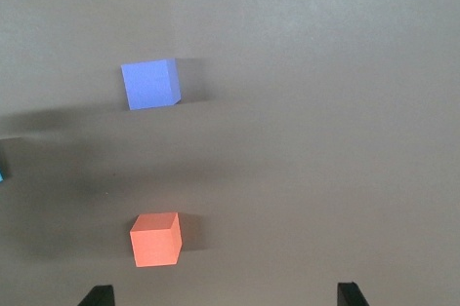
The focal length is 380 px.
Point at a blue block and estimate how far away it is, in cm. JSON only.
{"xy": [152, 82], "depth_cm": 49.4}
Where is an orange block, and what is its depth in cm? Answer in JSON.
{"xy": [154, 233], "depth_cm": 55.9}
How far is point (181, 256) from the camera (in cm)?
63.7
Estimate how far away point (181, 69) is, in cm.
54.8
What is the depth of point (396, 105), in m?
0.56
